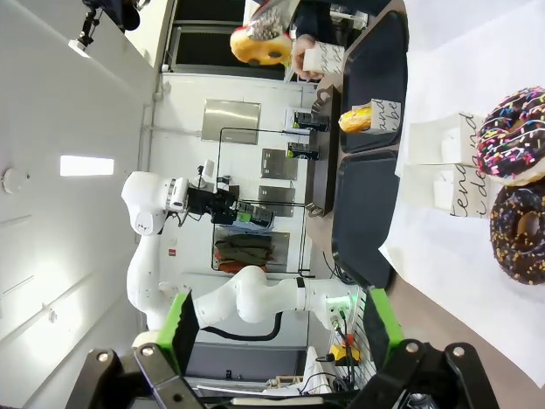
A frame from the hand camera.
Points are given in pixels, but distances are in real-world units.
**Distance from the point at (500, 303) to the point at (244, 185)?**
Looks like 11.3 feet.

**In three-dimensional space, how far apart are the point at (224, 36) and the point at (210, 247)?**
approx 8.3 feet

**If you measured from the camera, would the point at (500, 303) or the point at (305, 103) be closer?**
It's the point at (500, 303).

**Let me know the depth of the point at (277, 361).**
Looks like 11.2 feet.

